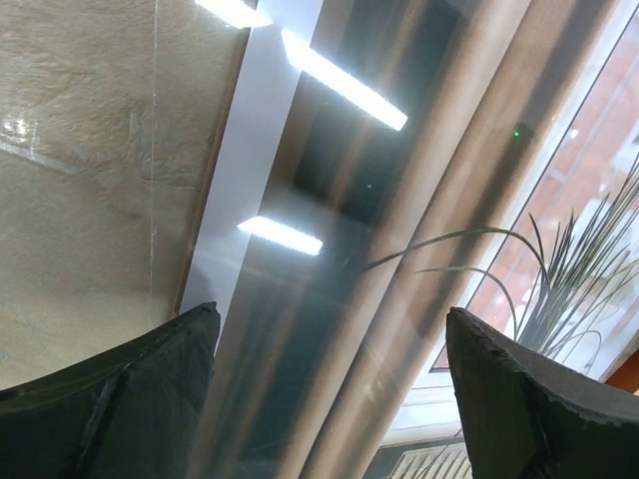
depth at the spot at (425, 293):
20 centimeters
which nearer the spot at (239, 368) vs the spot at (351, 452):
the spot at (239, 368)
more distant of the spot at (395, 160) / the spot at (251, 386):
the spot at (251, 386)
distance from camera to the spot at (244, 88):
13 centimeters
depth to the spot at (371, 328):
20 centimeters
